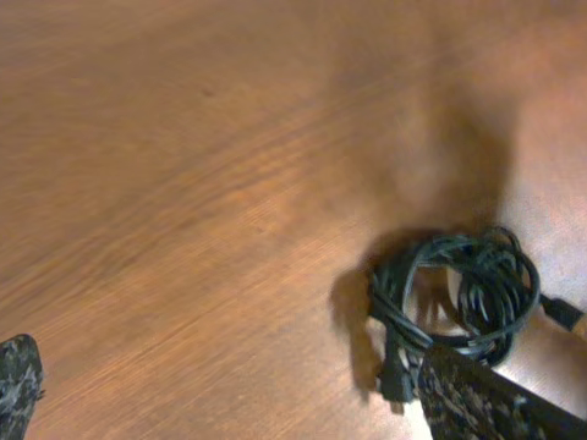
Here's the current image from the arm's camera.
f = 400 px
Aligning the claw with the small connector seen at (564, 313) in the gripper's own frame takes 8.5 inches right and 3.9 inches down.
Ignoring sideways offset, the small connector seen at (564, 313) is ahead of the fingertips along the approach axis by 5.4 inches.
